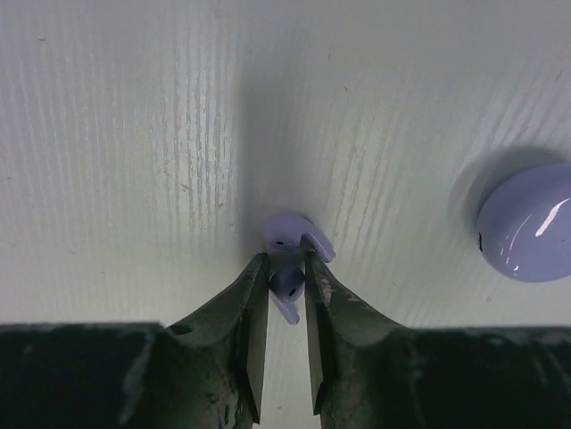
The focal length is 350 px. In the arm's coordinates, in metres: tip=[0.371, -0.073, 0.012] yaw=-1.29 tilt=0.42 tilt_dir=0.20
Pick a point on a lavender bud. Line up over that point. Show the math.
Lavender bud: at (286, 284)
Going straight down, the gripper lands at: (285, 258)
Gap right in the image ≈ 0.001 m
Gap up in the image ≈ -0.005 m
Image right, in the arm's axes = (cos(yaw), sin(yaw)) = (cos(-1.29), sin(-1.29)) = (0.277, -0.961)
Image up, in the arm's axes = (-sin(yaw), cos(yaw)) = (0.961, 0.277)
Move = gap right · image right + gap up · image up = 0.001 · (0.277, -0.961) + (-0.005) · (0.961, 0.277) = (-0.005, -0.002) m
New position = tip + move = (0.371, -0.073) + (-0.005, -0.002) = (0.366, -0.075) m
Length of the move = √((-0.005)² + (-0.002)²) = 0.005 m
Lined up already (within 0.02 m)? 0.005 < 0.02, so yes
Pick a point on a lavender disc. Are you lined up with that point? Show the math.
Lavender disc: at (525, 234)
Going straight down, the gripper lands at: (285, 258)
Gap right in the image ≈ 0.087 m
Gap up in the image ≈ 0.022 m
Image right, in the arm's axes = (cos(yaw), sin(yaw)) = (cos(-1.29), sin(-1.29)) = (0.277, -0.961)
Image up, in the arm's axes = (-sin(yaw), cos(yaw)) = (0.961, 0.277)
Move = gap right · image right + gap up · image up = 0.087 · (0.277, -0.961) + 0.022 · (0.961, 0.277) = (0.045, -0.078) m
New position = tip + move = (0.371, -0.073) + (0.045, -0.078) = (0.416, -0.151) m
Length of the move = √(0.045² + (-0.078)²) = 0.090 m
Lined up (within 0.02 m)? 0.090 ≥ 0.02, so no
